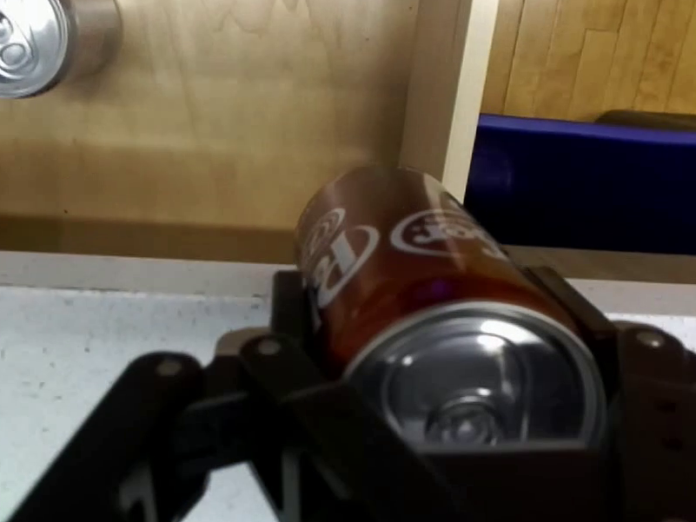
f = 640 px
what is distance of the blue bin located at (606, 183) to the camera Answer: ~71.1 cm
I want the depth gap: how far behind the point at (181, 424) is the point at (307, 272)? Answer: ~5.6 cm
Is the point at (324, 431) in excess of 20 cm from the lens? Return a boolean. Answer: false
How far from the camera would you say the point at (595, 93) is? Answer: ~109.3 cm
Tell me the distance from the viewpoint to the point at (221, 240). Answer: ~39.5 cm
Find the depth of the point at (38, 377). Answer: ~24.7 cm
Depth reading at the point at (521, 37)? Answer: ~104.0 cm
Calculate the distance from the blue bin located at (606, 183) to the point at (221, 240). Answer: ~48.2 cm
